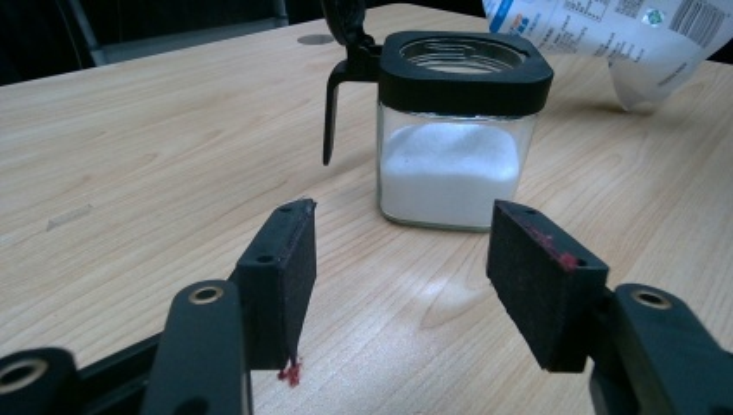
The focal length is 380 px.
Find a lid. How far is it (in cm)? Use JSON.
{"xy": [452, 73], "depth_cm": 15.2}
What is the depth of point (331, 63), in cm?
41.3
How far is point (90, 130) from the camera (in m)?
0.293
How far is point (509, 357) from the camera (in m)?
0.145
